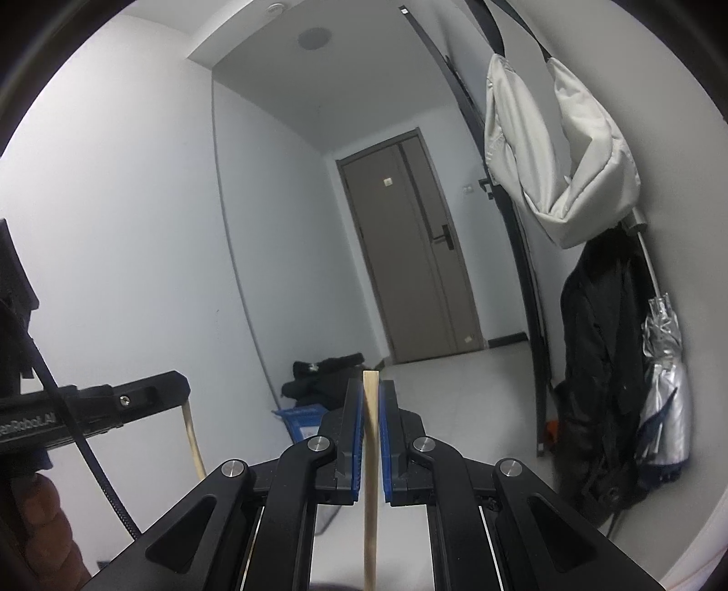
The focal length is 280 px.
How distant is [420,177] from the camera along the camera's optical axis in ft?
6.99

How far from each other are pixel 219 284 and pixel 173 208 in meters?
0.41

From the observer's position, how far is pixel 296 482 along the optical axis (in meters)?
0.06

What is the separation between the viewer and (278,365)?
1.34 m

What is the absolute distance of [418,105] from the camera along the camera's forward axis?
1.96m

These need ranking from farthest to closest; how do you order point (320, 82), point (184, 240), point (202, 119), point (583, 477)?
point (320, 82)
point (202, 119)
point (184, 240)
point (583, 477)

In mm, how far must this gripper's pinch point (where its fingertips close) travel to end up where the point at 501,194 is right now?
776

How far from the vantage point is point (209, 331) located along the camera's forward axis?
3.299 feet

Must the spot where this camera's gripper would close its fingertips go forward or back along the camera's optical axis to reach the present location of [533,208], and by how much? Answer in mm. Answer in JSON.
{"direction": "forward", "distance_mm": 132}

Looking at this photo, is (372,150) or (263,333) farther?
(372,150)

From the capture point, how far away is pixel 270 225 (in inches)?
59.28

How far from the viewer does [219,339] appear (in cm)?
104.5

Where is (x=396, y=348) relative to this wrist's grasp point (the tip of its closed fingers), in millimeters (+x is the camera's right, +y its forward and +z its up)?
(218, 2418, -265)

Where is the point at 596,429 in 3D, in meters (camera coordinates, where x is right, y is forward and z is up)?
(0.273, 0.240, -0.139)

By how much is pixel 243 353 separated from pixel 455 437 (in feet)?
3.35

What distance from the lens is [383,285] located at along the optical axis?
8.097ft

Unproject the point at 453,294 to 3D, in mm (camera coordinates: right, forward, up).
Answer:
(668, 2242, 169)

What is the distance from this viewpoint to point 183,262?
0.93m

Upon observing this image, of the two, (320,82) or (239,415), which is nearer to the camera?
(239,415)

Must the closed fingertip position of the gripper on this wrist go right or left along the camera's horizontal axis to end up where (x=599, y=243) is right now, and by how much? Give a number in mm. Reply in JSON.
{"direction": "right", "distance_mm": 296}

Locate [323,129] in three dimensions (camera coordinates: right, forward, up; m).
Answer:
(-0.484, 2.320, 1.844)

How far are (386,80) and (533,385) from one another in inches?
110.48

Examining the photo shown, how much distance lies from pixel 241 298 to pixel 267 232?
18.87 inches

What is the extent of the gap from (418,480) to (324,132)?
296.9cm

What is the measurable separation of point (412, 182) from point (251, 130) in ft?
4.46

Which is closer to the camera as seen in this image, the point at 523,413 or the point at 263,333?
the point at 523,413

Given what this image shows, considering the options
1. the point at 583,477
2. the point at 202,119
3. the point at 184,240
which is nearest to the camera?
the point at 583,477
